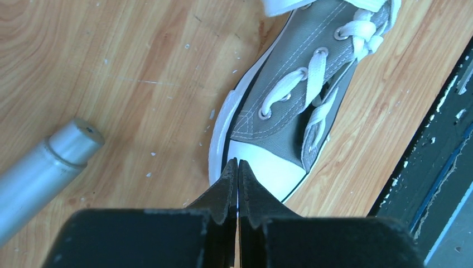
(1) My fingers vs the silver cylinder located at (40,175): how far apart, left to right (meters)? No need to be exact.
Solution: left by 0.12 meters
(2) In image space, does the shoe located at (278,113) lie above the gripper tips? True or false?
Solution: true
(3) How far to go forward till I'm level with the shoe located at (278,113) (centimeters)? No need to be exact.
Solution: 3 centimeters
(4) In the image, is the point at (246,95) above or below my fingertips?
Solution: above
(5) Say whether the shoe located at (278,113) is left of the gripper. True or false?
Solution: false
